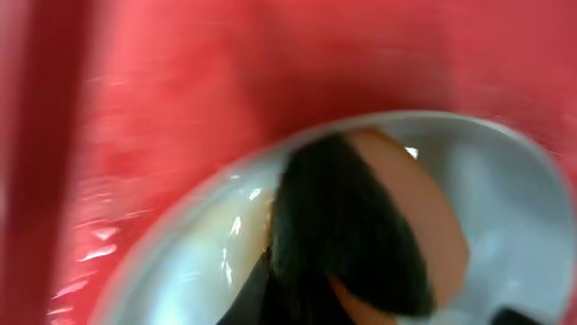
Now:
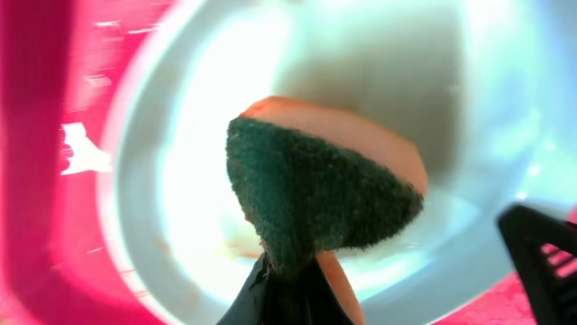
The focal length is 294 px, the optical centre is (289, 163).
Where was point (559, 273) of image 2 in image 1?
out of view
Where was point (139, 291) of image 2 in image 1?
out of view
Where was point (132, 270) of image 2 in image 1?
out of view
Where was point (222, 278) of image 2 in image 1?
out of view
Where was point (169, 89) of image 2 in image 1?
[157, 261]
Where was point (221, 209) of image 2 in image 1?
out of view
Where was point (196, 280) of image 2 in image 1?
out of view
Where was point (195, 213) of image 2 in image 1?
out of view
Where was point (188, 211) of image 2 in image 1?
out of view
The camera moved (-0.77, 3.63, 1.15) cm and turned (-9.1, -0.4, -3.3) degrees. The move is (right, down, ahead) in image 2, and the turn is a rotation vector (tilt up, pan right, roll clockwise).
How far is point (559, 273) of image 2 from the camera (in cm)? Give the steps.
Same point in image 1: out of view, so can't triangulate
Estimated depth ≈ 13.2 cm
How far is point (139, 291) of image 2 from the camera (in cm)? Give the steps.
Same point in image 1: out of view, so can't triangulate
Estimated depth ≈ 12.5 cm
